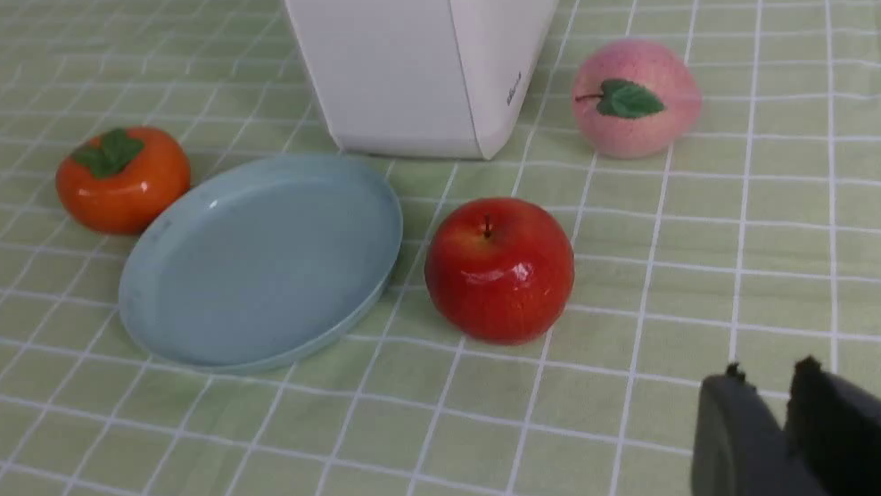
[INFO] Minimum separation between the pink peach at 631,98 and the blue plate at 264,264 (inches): 5
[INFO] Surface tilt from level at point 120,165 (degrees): 15
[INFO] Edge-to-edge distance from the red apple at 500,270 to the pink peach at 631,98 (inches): 4
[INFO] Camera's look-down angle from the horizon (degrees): 45
